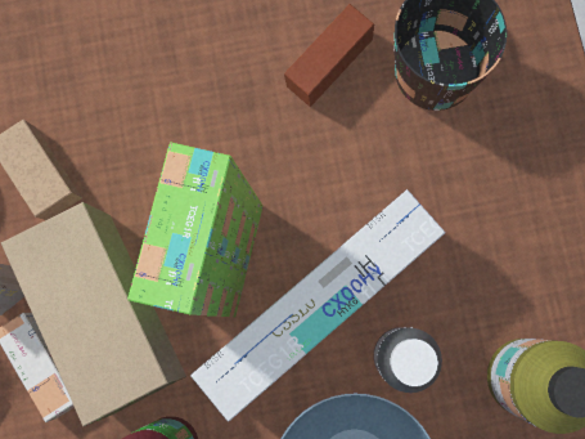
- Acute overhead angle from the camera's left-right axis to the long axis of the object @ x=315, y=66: 48 degrees
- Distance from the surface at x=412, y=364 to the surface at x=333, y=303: 0.07 m
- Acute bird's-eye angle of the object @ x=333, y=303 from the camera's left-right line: 40 degrees
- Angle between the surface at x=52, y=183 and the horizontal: 0 degrees
